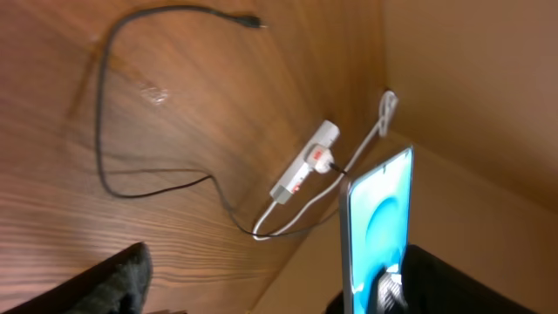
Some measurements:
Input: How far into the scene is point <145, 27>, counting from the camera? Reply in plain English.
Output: Looks like 9.9in.
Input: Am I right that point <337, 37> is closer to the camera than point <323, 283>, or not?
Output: Yes
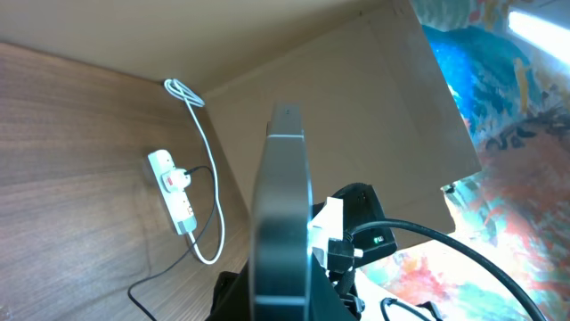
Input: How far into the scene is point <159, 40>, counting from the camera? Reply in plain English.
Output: Looks like 24.9in.
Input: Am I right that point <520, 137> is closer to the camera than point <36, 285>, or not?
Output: No
